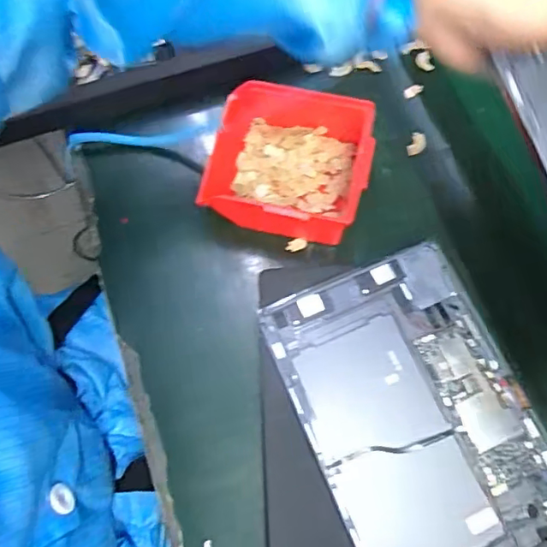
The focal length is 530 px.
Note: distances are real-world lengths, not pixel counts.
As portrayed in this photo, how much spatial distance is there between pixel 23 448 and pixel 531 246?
1.352 ft

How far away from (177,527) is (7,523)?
165 millimetres

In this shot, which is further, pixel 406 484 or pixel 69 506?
pixel 406 484

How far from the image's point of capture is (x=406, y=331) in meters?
0.436

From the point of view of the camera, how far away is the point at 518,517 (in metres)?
0.394

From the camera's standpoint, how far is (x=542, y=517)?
393mm

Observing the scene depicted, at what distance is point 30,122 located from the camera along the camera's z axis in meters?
0.506

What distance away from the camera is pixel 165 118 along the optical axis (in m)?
0.560

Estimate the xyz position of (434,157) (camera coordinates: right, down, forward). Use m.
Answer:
(0.158, -0.114, 0.509)

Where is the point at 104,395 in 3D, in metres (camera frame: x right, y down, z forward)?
(-0.171, 0.122, 0.545)

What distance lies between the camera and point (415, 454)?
40.7 centimetres

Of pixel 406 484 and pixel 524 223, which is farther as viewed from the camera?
pixel 524 223

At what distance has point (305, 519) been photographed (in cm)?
40.3

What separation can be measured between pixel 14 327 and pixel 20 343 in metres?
0.013

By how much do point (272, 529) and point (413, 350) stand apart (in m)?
0.174

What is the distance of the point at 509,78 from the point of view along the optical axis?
30.7cm

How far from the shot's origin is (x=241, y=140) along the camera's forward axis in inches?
19.42

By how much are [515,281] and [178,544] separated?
0.352 m

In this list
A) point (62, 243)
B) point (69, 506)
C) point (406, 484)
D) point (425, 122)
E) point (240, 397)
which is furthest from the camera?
point (62, 243)

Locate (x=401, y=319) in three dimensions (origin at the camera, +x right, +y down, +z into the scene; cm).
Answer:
(10.6, 3.8, 43.8)

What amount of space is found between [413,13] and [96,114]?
1.134ft

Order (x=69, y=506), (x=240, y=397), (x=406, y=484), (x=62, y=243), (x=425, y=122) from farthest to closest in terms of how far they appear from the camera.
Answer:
(x=62, y=243)
(x=425, y=122)
(x=240, y=397)
(x=406, y=484)
(x=69, y=506)

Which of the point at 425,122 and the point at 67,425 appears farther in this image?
the point at 425,122
